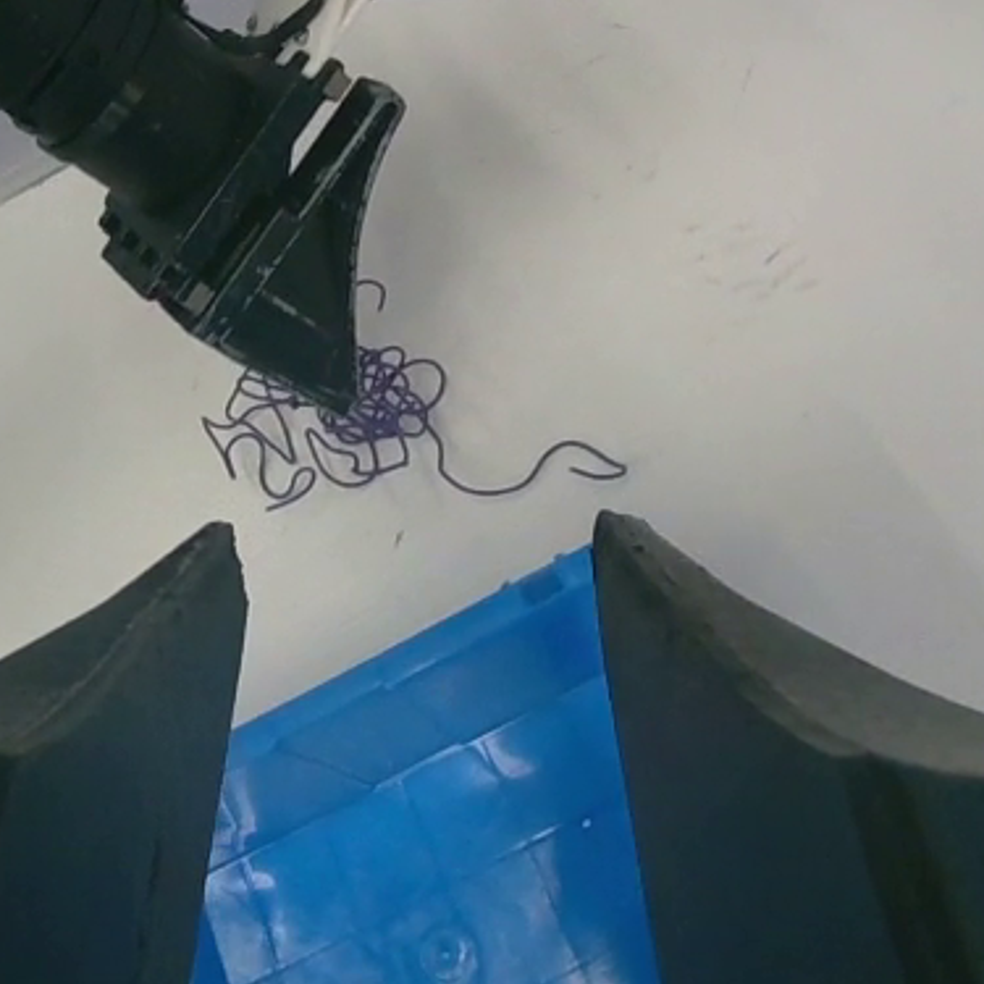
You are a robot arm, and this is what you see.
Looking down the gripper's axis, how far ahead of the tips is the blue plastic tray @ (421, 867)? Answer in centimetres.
approx. 2.9 centimetres
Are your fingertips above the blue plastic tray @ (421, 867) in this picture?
yes
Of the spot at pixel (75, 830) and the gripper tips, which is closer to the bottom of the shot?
the spot at pixel (75, 830)
